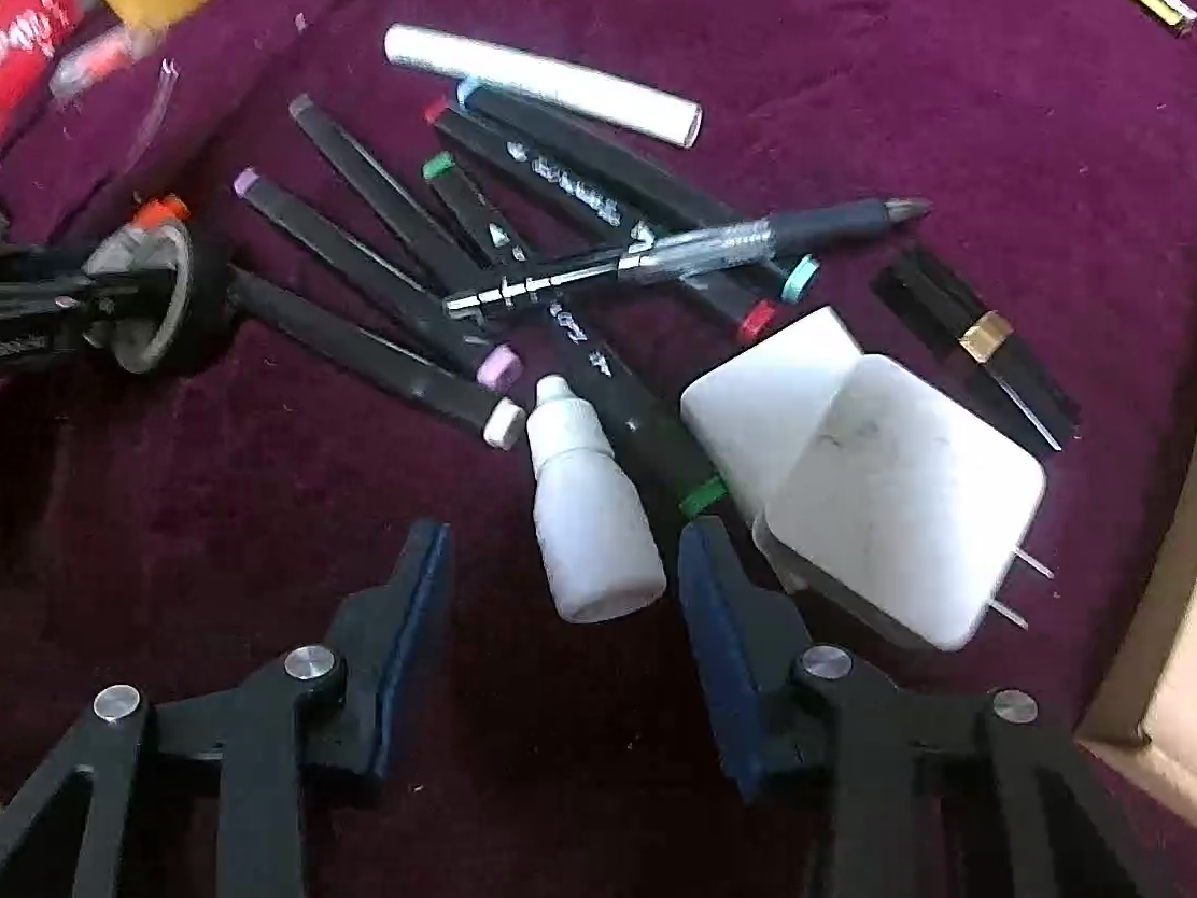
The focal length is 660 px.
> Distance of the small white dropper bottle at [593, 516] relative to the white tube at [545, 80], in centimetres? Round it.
16 cm
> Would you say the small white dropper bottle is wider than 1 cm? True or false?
true
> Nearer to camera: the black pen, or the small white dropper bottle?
the small white dropper bottle
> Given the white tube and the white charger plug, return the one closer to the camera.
the white charger plug
